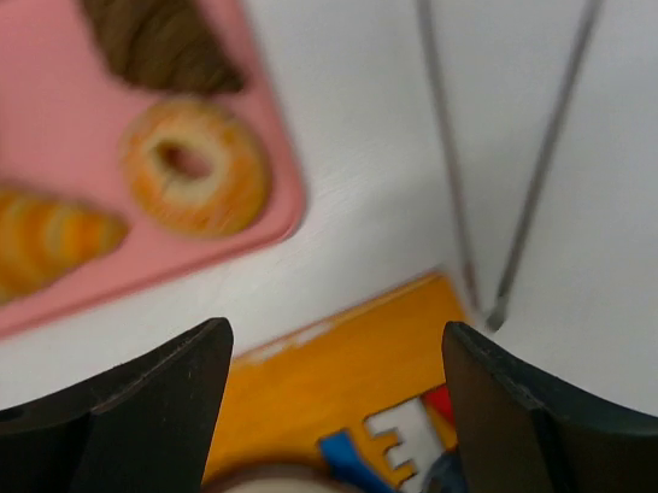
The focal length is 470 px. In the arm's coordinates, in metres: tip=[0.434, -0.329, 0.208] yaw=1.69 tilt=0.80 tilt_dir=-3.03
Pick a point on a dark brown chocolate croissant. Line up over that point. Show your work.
Dark brown chocolate croissant: at (154, 33)
Where the gripper would land: (346, 278)
Error right in the image: about -0.109 m
Error up in the image: about 0.146 m
Image right, in the arm's axes = (cos(yaw), sin(yaw)) = (cos(1.69), sin(1.69)) = (-0.119, 0.993)
Image up, in the arm's axes = (-sin(yaw), cos(yaw)) = (-0.993, -0.119)
Move = error right * image right + error up * image up = -0.109 * (-0.119, 0.993) + 0.146 * (-0.993, -0.119) = (-0.132, -0.126) m
Target = tip + move = (0.434, -0.329) + (-0.132, -0.126) = (0.302, -0.455) m
Distance to move = sqrt((-0.132)^2 + (-0.126)^2) = 0.182 m
Already lined up (within 0.02 m)? 0.182 >= 0.02, so no
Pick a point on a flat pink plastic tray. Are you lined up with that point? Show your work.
Flat pink plastic tray: at (46, 111)
Where the gripper would land: (346, 278)
Error right in the image: about -0.206 m
Error up in the image: about 0.114 m
Image right, in the arm's axes = (cos(yaw), sin(yaw)) = (cos(1.69), sin(1.69)) = (-0.119, 0.993)
Image up, in the arm's axes = (-sin(yaw), cos(yaw)) = (-0.993, -0.119)
Move = error right * image right + error up * image up = -0.206 * (-0.119, 0.993) + 0.114 * (-0.993, -0.119) = (-0.089, -0.218) m
Target = tip + move = (0.434, -0.329) + (-0.089, -0.218) = (0.345, -0.547) m
Distance to move = sqrt((-0.089)^2 + (-0.218)^2) = 0.235 m
Lined up (within 0.02 m)? 0.235 >= 0.02, so no
